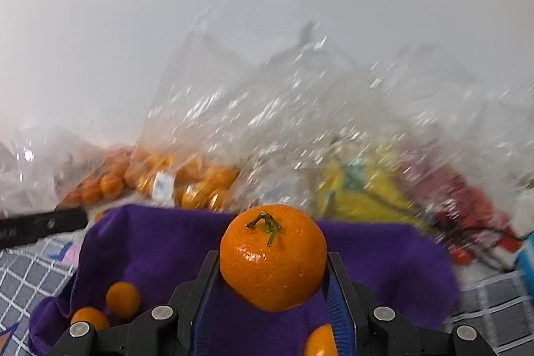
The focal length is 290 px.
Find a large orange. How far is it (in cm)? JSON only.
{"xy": [274, 256], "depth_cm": 9.8}
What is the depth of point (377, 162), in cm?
26.3
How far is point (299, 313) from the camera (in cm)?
22.2
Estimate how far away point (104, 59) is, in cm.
37.1
